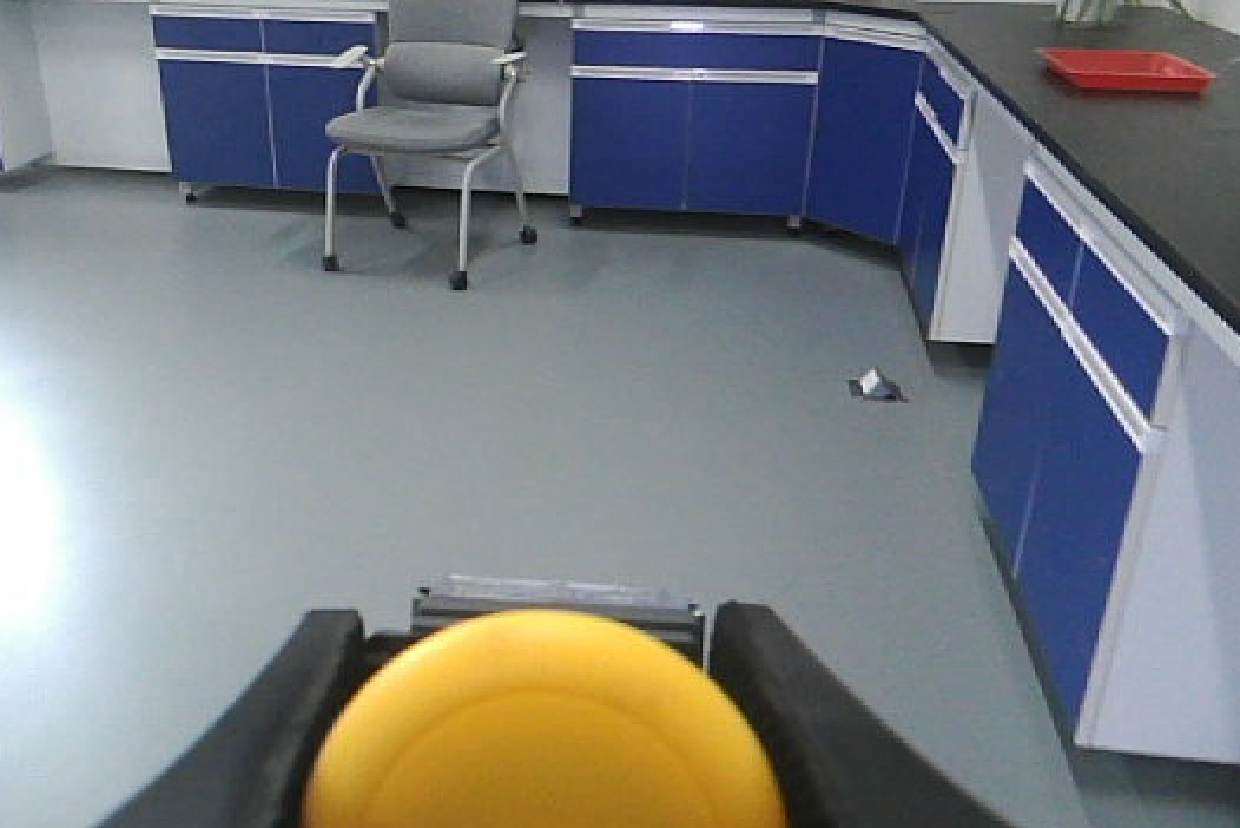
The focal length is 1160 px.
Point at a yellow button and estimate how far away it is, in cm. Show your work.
Pixel: (543, 822)
Edge pixels: (302, 807), (783, 807)
Span in the image = 783 - 302 = 481 px
True span ~ 3.6 cm
Depth = focal length * true span / span in the image = 1160 * 3.6 / 481 = 8.7 cm
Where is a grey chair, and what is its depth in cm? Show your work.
Pixel: (432, 97)
Edge pixels: (328, 122), (508, 125)
Span in the image = sqrt((508 - 328)**2 + (125 - 122)**2) = 180 px
True span ~ 54.1 cm
Depth = focal length * true span / span in the image = 1160 * 54.1 / 180 = 348.6 cm
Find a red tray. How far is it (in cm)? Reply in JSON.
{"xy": [1123, 69], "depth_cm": 223.5}
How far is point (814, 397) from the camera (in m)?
2.732
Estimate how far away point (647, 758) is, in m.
0.088
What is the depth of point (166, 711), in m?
1.717
